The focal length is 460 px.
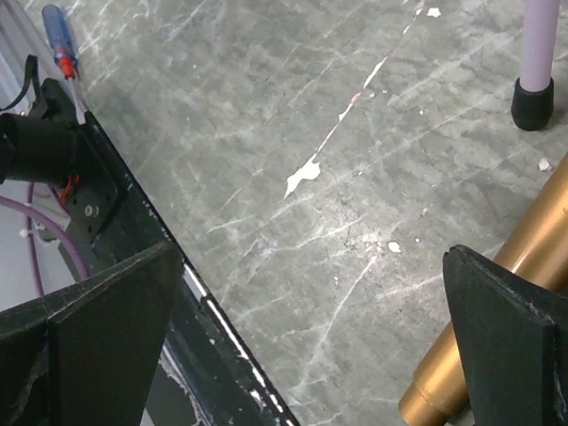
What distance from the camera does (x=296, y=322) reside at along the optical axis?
0.319 metres

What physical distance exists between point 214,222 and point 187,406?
0.144 metres

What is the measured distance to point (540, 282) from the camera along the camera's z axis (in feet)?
0.648

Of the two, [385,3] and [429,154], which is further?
[385,3]

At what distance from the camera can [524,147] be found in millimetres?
231

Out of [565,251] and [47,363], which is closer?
[47,363]

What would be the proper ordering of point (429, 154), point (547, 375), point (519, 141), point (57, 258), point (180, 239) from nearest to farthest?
point (547, 375) < point (519, 141) < point (429, 154) < point (180, 239) < point (57, 258)

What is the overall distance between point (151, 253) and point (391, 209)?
0.177 meters

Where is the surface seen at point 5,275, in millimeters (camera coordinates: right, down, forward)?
(-325, 73, 579)

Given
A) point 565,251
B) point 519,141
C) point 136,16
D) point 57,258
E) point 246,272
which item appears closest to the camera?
point 565,251

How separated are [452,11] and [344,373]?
230 millimetres

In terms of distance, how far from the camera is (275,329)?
32.9 centimetres

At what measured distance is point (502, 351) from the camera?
97 millimetres

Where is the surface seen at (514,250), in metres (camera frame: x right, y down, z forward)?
(0.107, 0.017, 0.206)

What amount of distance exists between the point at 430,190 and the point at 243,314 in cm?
16.7

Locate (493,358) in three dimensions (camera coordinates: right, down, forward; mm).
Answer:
(48, 33, 102)

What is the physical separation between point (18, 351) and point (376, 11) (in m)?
0.279

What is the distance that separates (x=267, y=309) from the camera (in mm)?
335

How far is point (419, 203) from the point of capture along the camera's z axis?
0.875 ft

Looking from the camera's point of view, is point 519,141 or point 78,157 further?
point 78,157

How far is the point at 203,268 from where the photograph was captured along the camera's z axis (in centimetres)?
37.8

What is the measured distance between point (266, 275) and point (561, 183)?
0.205 meters

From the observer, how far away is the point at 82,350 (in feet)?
0.318
